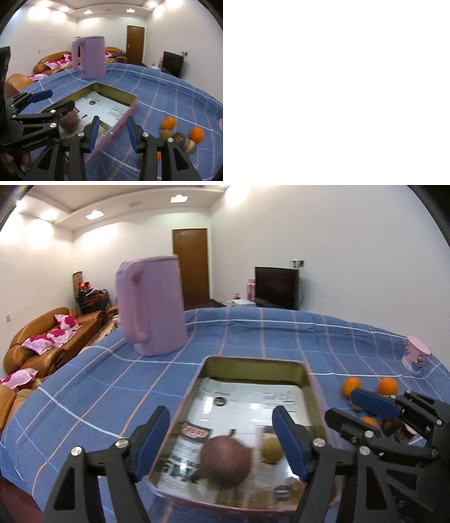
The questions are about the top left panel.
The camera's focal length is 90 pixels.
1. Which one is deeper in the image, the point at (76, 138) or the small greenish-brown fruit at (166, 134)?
the small greenish-brown fruit at (166, 134)
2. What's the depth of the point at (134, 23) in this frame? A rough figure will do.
295 cm
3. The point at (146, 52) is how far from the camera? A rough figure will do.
352 cm
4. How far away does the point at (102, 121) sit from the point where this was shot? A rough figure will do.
19 cm
